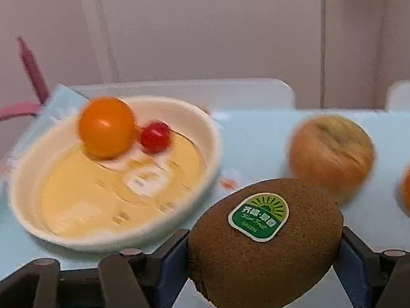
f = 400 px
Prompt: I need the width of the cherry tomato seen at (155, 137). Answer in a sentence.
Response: To grasp the cherry tomato seen at (155, 137), the gripper must open about 3.3cm.

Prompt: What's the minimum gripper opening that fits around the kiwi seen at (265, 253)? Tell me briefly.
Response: The kiwi seen at (265, 253) is roughly 5.9cm across.

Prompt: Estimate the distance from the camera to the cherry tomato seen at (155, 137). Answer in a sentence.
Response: The photo places the cherry tomato seen at (155, 137) at a depth of 36.6cm.

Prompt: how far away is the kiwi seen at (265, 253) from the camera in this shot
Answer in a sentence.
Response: The photo places the kiwi seen at (265, 253) at a depth of 12.3cm.

